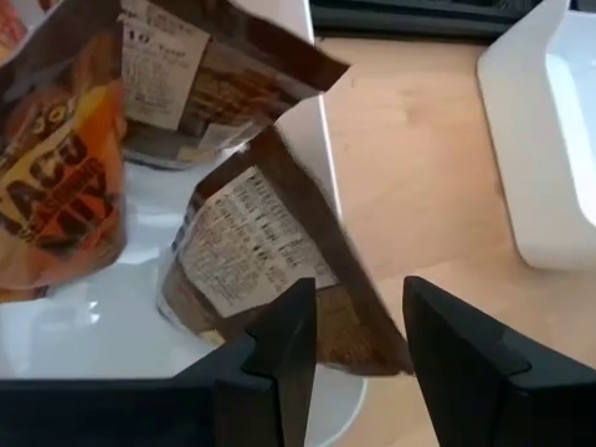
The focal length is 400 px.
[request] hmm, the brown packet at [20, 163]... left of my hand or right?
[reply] left
